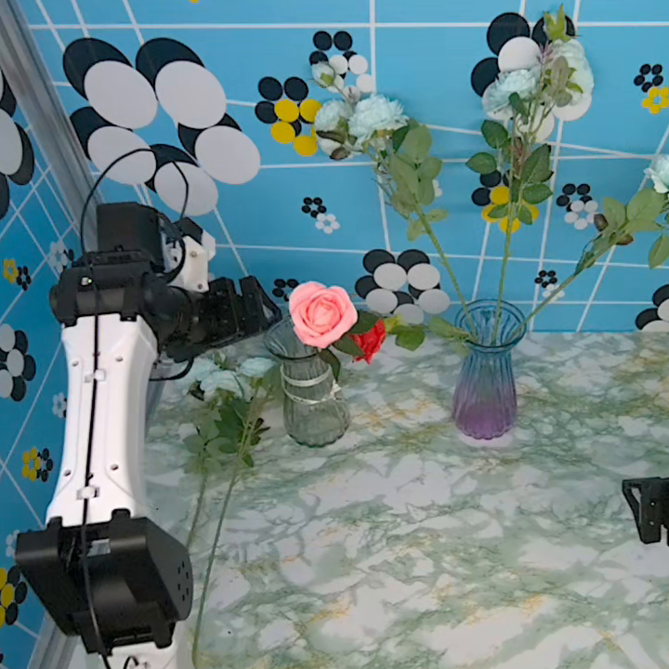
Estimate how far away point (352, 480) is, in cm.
105.3
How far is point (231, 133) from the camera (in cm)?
95.8
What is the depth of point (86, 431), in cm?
52.1
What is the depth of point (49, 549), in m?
0.483
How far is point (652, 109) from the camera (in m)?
0.945
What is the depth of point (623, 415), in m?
1.138
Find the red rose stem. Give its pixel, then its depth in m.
(413, 335), 0.884 m
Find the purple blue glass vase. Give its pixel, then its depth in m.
(487, 389), 1.077 m
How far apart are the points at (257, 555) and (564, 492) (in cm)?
46.0
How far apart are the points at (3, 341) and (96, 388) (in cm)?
42.7
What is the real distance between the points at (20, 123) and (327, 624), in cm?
77.1
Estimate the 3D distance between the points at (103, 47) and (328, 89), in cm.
28.7
